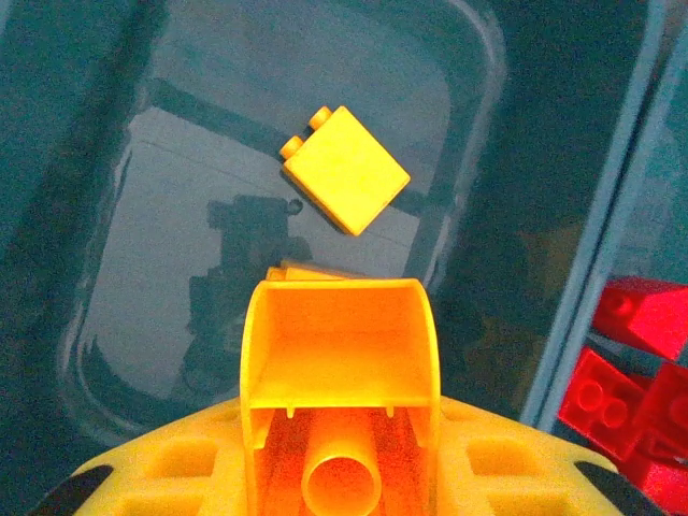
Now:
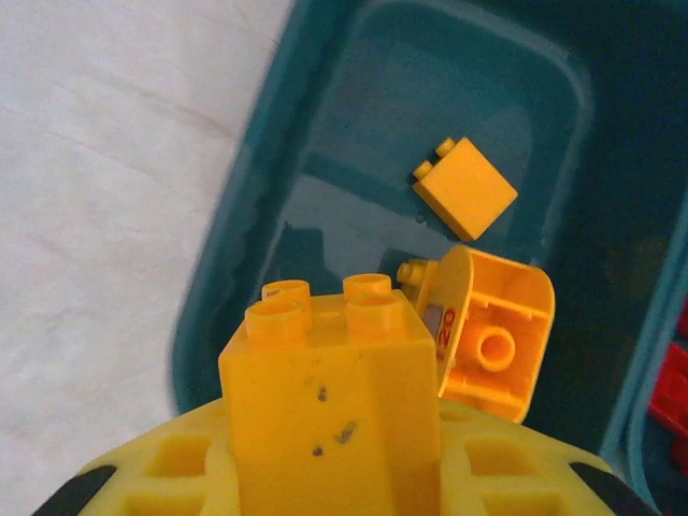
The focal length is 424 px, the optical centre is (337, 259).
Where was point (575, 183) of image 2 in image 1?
[484, 161]
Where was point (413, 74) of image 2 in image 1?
[278, 23]
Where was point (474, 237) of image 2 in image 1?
[356, 232]
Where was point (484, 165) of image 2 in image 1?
[367, 142]
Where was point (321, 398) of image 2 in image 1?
moved
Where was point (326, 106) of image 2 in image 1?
[161, 66]
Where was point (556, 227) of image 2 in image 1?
[461, 215]
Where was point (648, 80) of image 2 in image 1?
[563, 33]
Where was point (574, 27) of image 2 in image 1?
out of view
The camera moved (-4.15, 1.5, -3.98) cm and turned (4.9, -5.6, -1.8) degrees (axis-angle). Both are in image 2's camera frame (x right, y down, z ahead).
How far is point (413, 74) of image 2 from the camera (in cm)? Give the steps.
In image 1: (278, 23)
Lens distortion: small
With the camera's turn undone = (278, 23) rotated by (-4.9, 5.6, 1.8) degrees = (328, 69)
Disparity in x = 328 - 413 = -85 px
Pixels from centre = 328 - 337 = -9 px
Depth = (focal length · move right - pixels from centre · move ahead) / disparity = (424 · (-4.15) - (-9) · (-3.98)) / (-85) = (-1759.6 - 35.82) / (-85) = -1795.42 / (-85) = 21.1 cm
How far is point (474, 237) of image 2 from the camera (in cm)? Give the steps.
In image 1: (356, 232)
Lens distortion: small
With the camera's turn undone = (356, 232) rotated by (-4.9, 5.6, 1.8) degrees = (398, 270)
Disparity in x = 398 - 474 = -76 px
Pixels from centre = 398 - 337 = 61 px
Depth = (focal length · move right - pixels from centre · move ahead) / disparity = (424 · (-4.15) - 61 · (-3.98)) / (-76) = (-1759.6 - (-242.78)) / (-76) = -1516.82 / (-76) = 20.0 cm
